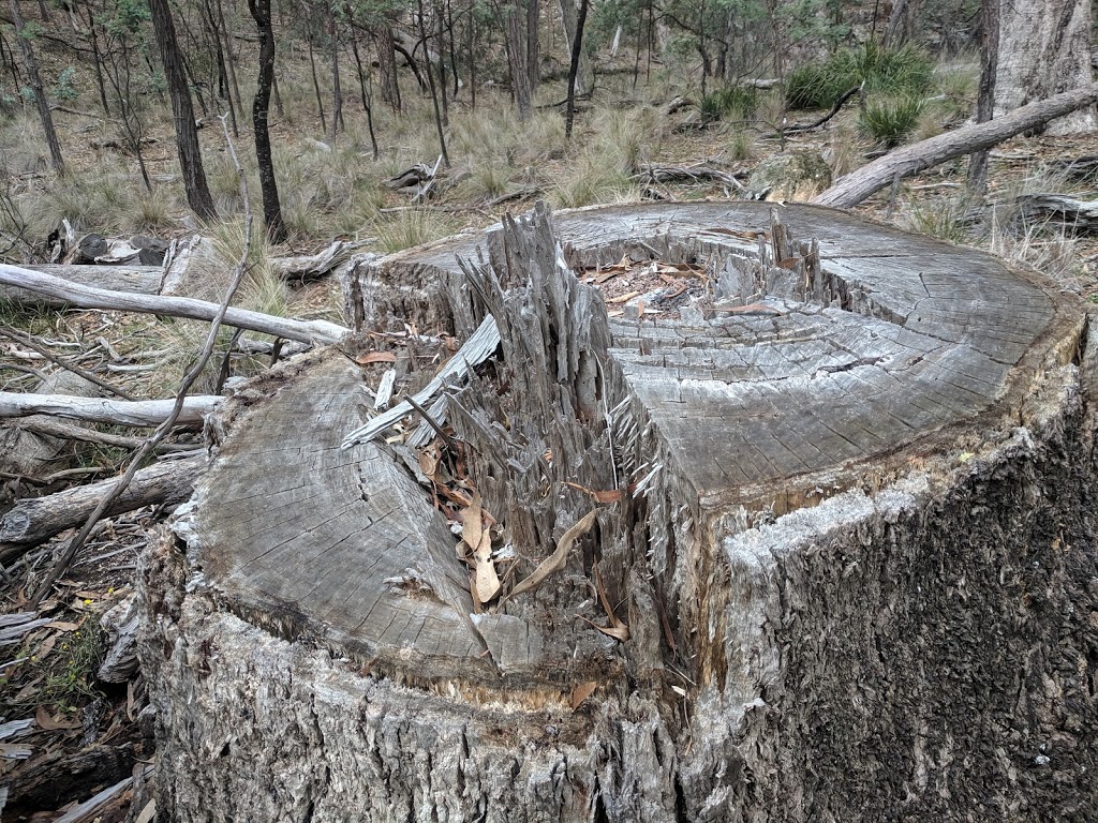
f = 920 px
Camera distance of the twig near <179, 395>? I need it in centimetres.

The twig near <179, 395> sits about 227.4 centimetres away.

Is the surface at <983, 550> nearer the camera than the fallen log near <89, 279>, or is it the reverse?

The surface at <983, 550> is closest.

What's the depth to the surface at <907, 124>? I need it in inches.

That's 180.8 inches.

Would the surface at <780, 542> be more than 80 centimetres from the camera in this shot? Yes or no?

Yes

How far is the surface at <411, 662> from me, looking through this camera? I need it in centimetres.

That's 148.4 centimetres.

